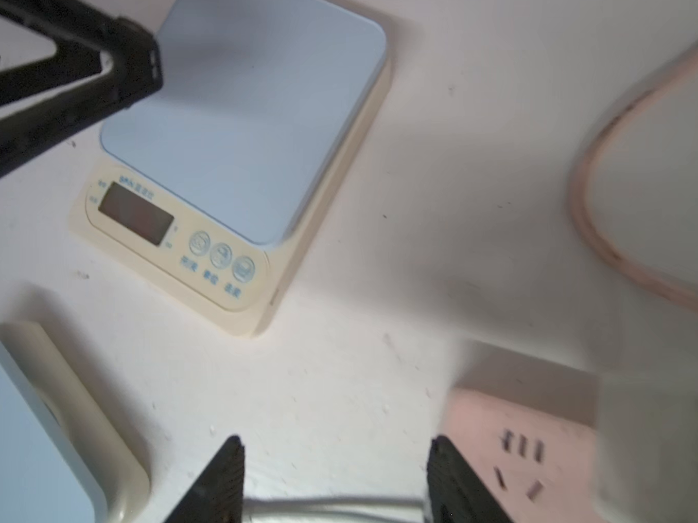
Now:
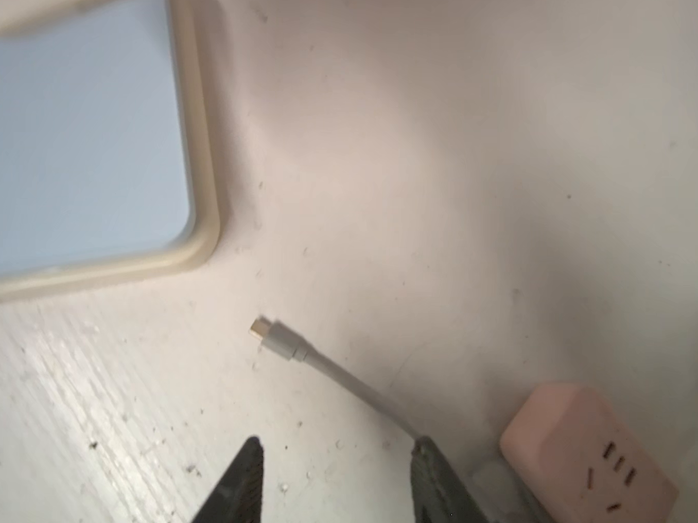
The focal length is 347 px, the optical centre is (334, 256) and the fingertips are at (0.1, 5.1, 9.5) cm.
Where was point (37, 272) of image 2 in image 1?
out of view
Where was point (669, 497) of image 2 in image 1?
[587, 442]
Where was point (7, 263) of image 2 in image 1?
out of view
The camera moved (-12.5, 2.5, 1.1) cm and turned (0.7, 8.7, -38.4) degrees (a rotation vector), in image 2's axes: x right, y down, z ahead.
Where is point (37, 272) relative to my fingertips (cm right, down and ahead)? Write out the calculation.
Match in image 1: out of view, so can't triangulate
Depth ≈ 12.7 cm
Right of the camera = (x − centre x) × depth / focal length = (37 − 334) × 12.7 / 347 = -10.9 cm
Down from the camera = (y − centre y) × depth / focal length = (272 − 256) × 12.7 / 347 = 0.6 cm
Offset = (right, down, depth) − fingertips = (-10.9, 0.6, 12.7) − (0.1, 5.1, 9.5) = (-11.0, -4.5, 3.2) cm
Between the fingers? no
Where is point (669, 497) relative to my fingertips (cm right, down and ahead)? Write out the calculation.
Match in image 1: (587, 442)
Lens distortion: small
Without the rotation = (587, 442) rotated by (-0.7, -8.7, 38.4) degrees = (363, 530)
Shift in x = 363 − 669 = -306 px
Pixels from centre = 363 − 334 = 29 px
Depth = (focal length × move right − pixels from centre × move ahead) / shift = (347 × (-12.5) − 29 × 1.1) / (-306) = (-4337.5 − 31.9) / (-306) = -4369.4 / (-306) = 14.3 cm
Right of the camera ≈ 13.9 cm
Down from the camera ≈ 9.3 cm
Offset = (right, down, depth) − fingertips = (13.9, 9.3, 14.3) − (0.1, 5.1, 9.5) = (13.8, 4.2, 4.8) cm
Between the fingers? no
